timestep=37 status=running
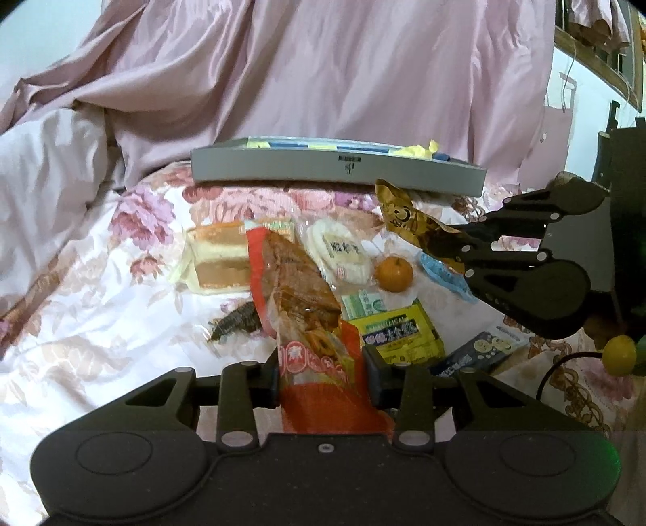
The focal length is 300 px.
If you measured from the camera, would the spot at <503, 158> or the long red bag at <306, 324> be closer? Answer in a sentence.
Out of the spot at <503, 158> and the long red bag at <306, 324>, closest to the camera is the long red bag at <306, 324>.
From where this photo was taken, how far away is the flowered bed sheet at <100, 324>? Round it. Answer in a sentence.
From the lens, the flowered bed sheet at <100, 324> is about 8 in away.
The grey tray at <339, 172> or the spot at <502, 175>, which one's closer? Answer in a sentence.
The spot at <502, 175> and the grey tray at <339, 172> differ in depth, and the closer of them is the grey tray at <339, 172>.
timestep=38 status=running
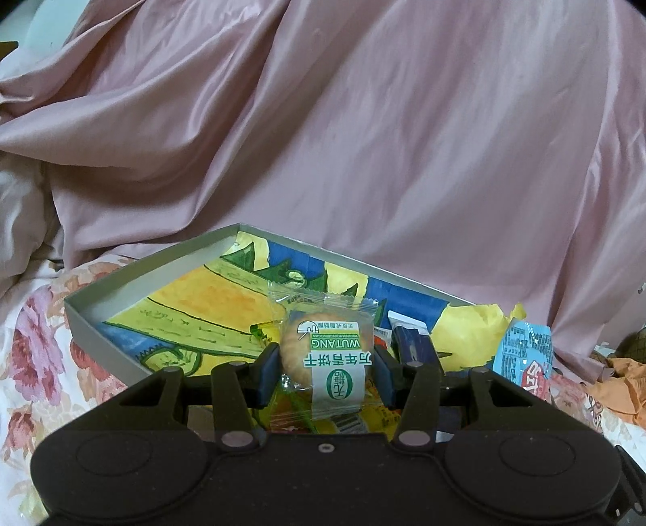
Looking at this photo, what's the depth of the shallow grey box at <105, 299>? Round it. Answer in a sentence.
The range from the camera to the shallow grey box at <105, 299> is 7 in.
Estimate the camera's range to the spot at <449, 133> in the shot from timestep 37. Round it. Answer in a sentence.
As far as I can tell, the spot at <449, 133> in the shot from timestep 37 is 25 in from the camera.
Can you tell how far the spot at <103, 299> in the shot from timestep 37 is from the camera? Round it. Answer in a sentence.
The spot at <103, 299> in the shot from timestep 37 is at a depth of 10 in.
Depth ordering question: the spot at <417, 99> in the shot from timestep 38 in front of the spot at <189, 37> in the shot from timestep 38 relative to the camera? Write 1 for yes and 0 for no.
0
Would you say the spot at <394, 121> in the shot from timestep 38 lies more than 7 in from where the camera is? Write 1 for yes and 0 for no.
1
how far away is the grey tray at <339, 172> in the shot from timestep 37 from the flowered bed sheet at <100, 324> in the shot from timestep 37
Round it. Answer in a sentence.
The real-world distance between the flowered bed sheet at <100, 324> in the shot from timestep 37 and the grey tray at <339, 172> in the shot from timestep 37 is approximately 11 in.
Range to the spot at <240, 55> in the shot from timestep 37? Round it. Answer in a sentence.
In camera coordinates, the spot at <240, 55> in the shot from timestep 37 has a depth of 16 in.
